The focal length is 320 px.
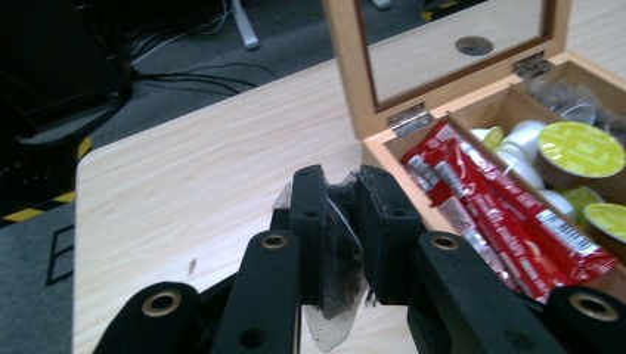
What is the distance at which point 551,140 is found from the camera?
236mm

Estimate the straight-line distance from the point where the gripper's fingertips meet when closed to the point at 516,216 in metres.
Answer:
0.169

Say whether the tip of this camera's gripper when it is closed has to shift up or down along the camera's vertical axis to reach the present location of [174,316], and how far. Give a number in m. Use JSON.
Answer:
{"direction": "down", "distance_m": 0.017}

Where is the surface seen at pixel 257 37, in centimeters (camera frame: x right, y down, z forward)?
(-30.1, -75.6, 172.8)

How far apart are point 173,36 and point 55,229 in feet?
4.104

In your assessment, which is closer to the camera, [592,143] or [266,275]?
[266,275]

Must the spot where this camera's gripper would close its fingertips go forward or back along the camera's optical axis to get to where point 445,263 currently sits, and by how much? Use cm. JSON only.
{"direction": "back", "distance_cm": 4.9}

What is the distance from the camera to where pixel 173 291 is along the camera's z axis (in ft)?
0.200

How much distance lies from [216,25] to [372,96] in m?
1.901

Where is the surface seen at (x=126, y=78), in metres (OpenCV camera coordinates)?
(-0.904, -0.477, 1.539)

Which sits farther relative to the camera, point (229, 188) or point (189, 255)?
point (229, 188)

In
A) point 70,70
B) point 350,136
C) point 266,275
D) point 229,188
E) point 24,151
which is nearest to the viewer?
point 266,275

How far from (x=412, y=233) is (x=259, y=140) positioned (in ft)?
1.078

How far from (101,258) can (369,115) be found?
298 millimetres

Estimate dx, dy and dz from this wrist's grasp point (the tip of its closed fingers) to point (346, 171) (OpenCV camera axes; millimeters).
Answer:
(26, -13, 232)

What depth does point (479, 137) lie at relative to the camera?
11.11 inches

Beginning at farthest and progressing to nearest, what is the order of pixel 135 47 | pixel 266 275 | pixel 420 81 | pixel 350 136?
pixel 135 47, pixel 350 136, pixel 420 81, pixel 266 275

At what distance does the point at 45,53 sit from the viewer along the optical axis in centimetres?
130.4

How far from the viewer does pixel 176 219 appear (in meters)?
0.337

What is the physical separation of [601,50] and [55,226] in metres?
1.517

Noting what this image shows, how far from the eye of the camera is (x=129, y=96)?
155.7 cm

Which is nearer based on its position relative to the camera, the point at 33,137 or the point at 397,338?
the point at 397,338

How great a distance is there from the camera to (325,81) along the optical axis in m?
0.440

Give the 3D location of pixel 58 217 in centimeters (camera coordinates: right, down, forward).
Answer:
(-92.7, 14.6, 115.5)

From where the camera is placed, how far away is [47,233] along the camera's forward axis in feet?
3.678

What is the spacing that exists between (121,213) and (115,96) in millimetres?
1489

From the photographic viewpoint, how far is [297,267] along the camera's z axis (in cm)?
6.4
